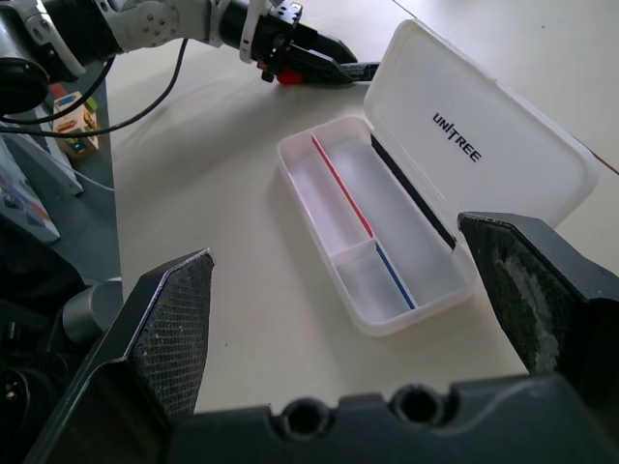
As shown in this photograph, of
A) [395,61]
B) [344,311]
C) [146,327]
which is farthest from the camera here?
[395,61]

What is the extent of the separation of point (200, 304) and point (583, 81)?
1.461ft

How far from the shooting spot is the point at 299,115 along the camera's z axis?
0.385 metres

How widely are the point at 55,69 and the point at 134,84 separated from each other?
0.455 ft

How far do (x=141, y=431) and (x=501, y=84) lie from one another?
0.265 meters

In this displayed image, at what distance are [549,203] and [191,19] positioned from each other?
33.5 cm

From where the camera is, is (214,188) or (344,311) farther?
(214,188)

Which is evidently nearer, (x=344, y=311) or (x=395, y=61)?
(x=344, y=311)

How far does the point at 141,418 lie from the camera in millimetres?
63

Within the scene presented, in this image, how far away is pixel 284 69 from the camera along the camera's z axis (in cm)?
39.0

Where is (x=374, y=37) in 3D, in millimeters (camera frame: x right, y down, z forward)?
(83, -233, 457)

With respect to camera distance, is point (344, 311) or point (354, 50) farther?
point (354, 50)

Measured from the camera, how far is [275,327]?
25.9 cm

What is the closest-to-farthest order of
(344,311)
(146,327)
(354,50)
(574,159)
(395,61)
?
(146,327), (574,159), (344,311), (395,61), (354,50)

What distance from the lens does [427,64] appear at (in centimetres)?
29.3

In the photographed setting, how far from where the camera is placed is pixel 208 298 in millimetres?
102

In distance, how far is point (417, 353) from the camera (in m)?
0.237

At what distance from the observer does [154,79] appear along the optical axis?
0.457 metres

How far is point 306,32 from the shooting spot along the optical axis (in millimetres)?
375

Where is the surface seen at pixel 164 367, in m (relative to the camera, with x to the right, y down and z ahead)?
(-0.026, 0.025, 0.069)

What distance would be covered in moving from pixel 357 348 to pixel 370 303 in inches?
1.27

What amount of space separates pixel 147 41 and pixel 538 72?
38.8 centimetres

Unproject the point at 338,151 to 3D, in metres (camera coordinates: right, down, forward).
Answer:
(0.030, -0.072, 0.345)
